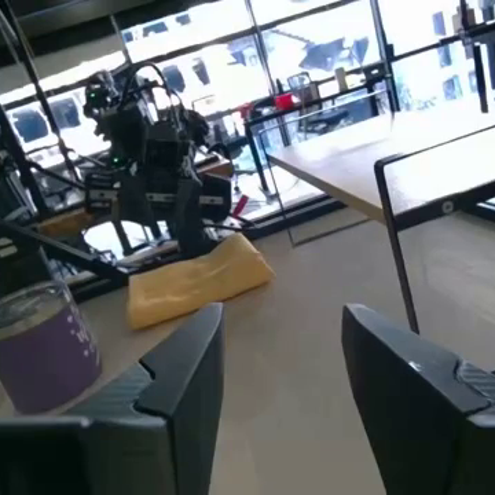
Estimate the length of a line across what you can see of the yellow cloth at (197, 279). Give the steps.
Physical span ≈ 18.6 cm
Edge pixels: (129, 308), (260, 254)
Span in the image = √((260 − 129)² + (308 − 254)²) = 142 px
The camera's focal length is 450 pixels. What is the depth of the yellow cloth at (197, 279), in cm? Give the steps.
Depth = focal length × physical span ÷ span in the image = 450 × 18.6 ÷ 142 = 58.9 cm
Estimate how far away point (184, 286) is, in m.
0.611
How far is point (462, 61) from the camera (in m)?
4.272
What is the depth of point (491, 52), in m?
3.997
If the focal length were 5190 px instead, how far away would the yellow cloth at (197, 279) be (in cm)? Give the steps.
Depth = focal length × physical span ÷ span in the image = 5190 × 18.6 ÷ 142 = 679.8 cm
